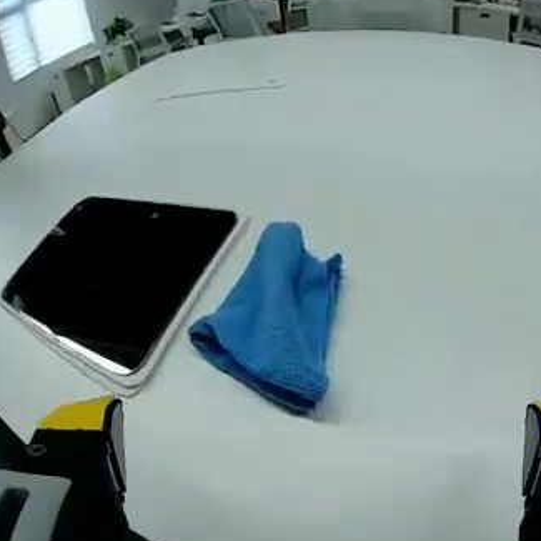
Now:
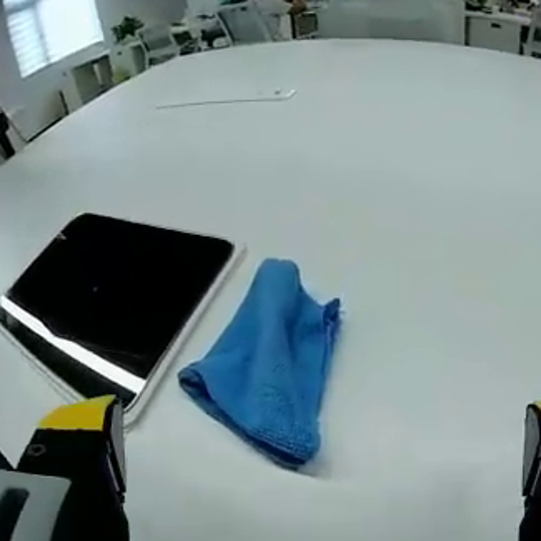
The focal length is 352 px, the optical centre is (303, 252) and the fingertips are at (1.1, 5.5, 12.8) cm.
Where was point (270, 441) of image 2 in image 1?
[279, 383]
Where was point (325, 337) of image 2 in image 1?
[329, 289]
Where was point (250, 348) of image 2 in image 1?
[258, 301]
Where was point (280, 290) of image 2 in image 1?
[285, 249]
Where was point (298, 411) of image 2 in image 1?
[306, 352]
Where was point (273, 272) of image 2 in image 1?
[278, 233]
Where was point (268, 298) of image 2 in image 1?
[274, 257]
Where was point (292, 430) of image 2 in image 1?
[300, 369]
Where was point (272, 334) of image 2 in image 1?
[278, 288]
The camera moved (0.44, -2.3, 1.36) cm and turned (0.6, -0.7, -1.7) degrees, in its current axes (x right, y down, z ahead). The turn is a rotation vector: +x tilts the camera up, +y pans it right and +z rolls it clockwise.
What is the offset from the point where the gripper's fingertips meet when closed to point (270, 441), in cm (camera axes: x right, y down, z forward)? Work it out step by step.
In image 1: (279, 383)
Lens distortion: too large to triangulate
Depth ≈ 14.0 cm
Right of the camera ≈ -1.5 cm
Down from the camera ≈ 8.4 cm
Offset = (right, down, depth) − fingertips = (-1.5, 8.4, 14.0) − (1.1, 5.5, 12.8) = (-2.6, 2.9, 1.2) cm
Between the fingers? no
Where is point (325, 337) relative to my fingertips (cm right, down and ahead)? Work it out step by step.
In image 1: (329, 289)
Lens distortion: small
Corrected for the turn = (329, 289) rotated by (-0.6, 0.7, 1.7) degrees = (332, 294)
Disparity in y = 294 − 337 = -43 px
Pixels from centre = 294 − 252 = 42 px
Depth = (focal length × move down − pixels from centre × move ahead) / disparity = (352 × (-2.3) − 42 × 1.36) / (-43) = (-809.6 − 57.12) / (-43) = -866.72 / (-43) = 20.2 cm
Right of the camera = (x − centre x) × depth / focal length = (325 − 303) × 20.2 / 352 = 1.3 cm
Down from the camera = (y − centre y) × depth / focal length = (337 − 252) × 20.2 / 352 = 4.9 cm
Offset = (right, down, depth) − fingertips = (1.3, 4.9, 20.2) − (1.1, 5.5, 12.8) = (0.2, -0.6, 7.4) cm
Between the fingers? no
